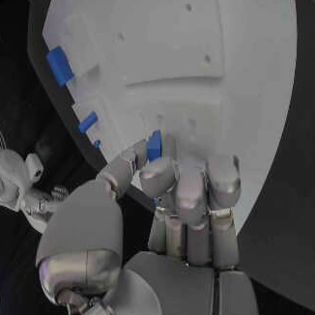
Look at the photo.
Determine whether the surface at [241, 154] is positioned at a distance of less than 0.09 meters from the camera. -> Nope.
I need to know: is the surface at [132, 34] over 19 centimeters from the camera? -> Nope.
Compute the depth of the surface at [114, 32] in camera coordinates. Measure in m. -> 0.108 meters.
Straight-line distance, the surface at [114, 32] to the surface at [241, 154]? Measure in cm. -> 15.5 centimeters.
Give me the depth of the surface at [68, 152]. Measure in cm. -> 109.6 centimeters.
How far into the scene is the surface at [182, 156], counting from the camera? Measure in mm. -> 154 millimeters.
